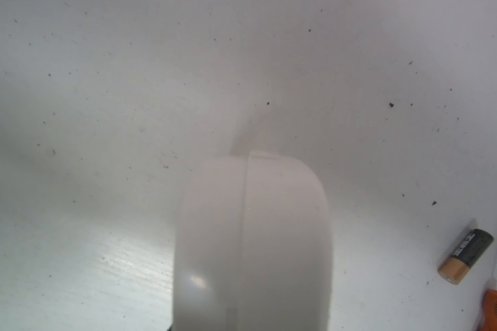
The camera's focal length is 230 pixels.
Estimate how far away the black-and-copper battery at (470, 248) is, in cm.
18.5
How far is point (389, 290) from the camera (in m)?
0.184
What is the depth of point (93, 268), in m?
0.129
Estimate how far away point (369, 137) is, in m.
0.159
